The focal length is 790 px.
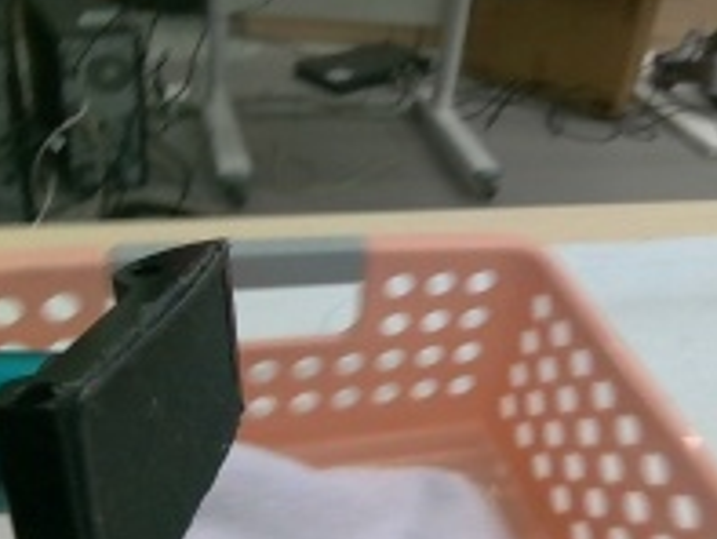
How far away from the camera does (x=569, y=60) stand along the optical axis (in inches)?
92.06

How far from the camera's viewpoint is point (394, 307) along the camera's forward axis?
0.947ft

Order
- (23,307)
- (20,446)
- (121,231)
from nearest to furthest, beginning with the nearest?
(20,446), (23,307), (121,231)

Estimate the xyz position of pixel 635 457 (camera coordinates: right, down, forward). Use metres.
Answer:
(0.083, 0.056, 0.229)

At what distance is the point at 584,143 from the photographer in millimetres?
2200

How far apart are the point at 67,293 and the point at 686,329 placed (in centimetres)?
29.0

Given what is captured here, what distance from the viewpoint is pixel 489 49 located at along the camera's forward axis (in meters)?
2.436

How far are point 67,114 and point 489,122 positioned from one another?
115.4cm

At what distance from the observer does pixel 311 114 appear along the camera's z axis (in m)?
2.147

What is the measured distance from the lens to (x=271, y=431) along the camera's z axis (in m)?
0.303

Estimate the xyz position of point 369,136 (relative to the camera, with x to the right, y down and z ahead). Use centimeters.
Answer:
(3.5, -34.8, 207.3)

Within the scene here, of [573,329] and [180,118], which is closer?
[573,329]

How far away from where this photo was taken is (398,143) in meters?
2.049

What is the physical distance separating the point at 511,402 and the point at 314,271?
90 millimetres

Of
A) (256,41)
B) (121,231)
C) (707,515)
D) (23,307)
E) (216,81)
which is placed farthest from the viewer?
(256,41)

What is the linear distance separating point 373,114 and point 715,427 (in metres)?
1.917

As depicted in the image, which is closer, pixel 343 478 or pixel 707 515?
pixel 707 515

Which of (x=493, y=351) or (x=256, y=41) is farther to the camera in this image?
(x=256, y=41)

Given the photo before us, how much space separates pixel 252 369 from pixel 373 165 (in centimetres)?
166.3

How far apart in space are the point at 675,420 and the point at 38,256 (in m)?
0.193

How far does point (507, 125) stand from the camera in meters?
2.251

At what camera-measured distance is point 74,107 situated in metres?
1.565

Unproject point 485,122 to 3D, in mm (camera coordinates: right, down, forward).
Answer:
(372, -426, 2249)
